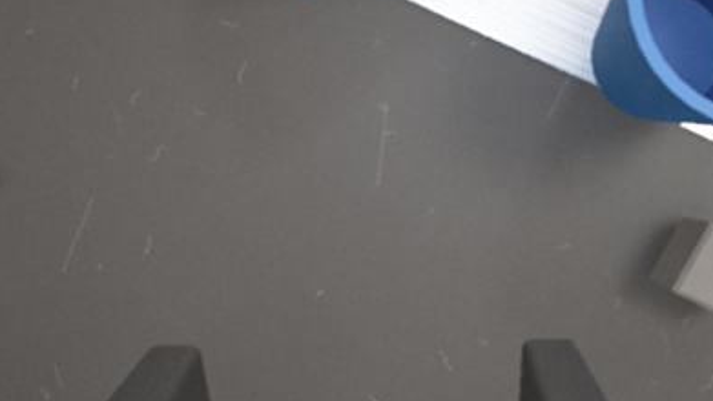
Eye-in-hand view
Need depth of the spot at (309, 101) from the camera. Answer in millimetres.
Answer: The depth is 218 mm.
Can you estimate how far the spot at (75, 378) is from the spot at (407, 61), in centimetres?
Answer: Best guess: 18.4 cm.
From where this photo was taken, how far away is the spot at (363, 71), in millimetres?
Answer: Looks like 214 mm.
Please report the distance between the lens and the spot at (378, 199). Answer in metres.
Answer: 0.215 m from the camera.
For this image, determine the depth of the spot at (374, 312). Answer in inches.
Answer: I'd estimate 8.6 in.
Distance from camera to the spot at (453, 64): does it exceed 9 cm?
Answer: Yes
